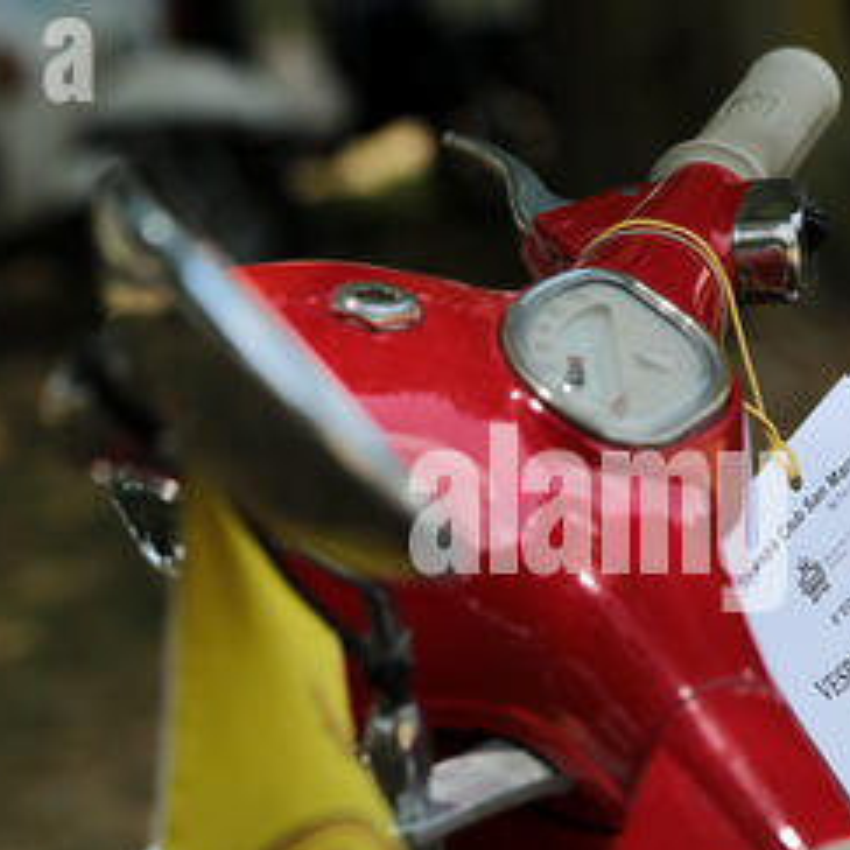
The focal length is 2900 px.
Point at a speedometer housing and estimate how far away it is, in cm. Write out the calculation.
Location: (613, 358)
Edges: (508, 309), (722, 407)
Span in the image = √((722 − 508)² + (407 − 309)²) = 235 px
Physical span ≈ 8.6 cm
Distance = focal length × physical span / span in the image = 2900 × 8.6 / 235 = 106.1 cm
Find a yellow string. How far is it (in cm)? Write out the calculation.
Location: (736, 320)
Edges: (648, 218), (799, 484)
Span in the image = √((799 − 648)² + (484 − 218)²) = 306 px
Physical span ≈ 12.3 cm
Distance = focal length × physical span / span in the image = 2900 × 12.3 / 306 = 116.6 cm
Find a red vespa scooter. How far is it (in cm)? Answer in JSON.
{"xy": [512, 669], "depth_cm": 103.4}
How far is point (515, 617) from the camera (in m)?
1.021
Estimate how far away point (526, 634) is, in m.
1.023
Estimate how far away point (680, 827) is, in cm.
97.9
